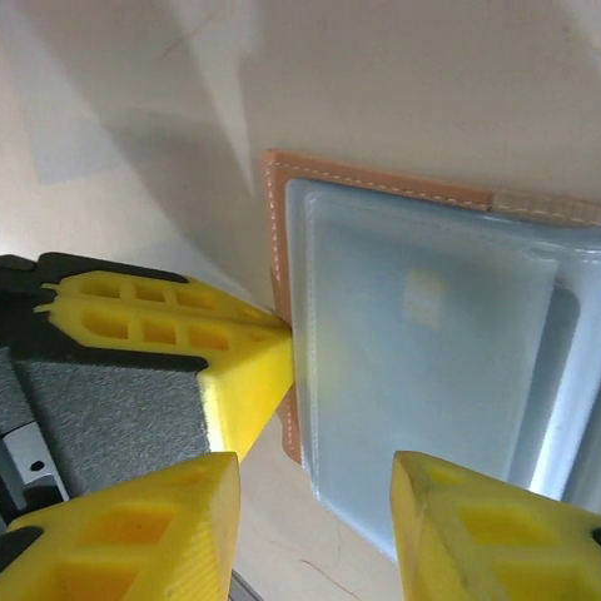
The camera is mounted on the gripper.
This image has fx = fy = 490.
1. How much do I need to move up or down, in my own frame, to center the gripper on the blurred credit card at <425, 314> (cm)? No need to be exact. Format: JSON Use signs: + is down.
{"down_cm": -3}
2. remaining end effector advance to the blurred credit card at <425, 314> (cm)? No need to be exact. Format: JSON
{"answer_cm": 1}
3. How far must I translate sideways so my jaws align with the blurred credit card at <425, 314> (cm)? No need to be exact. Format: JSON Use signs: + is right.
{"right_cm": 2}
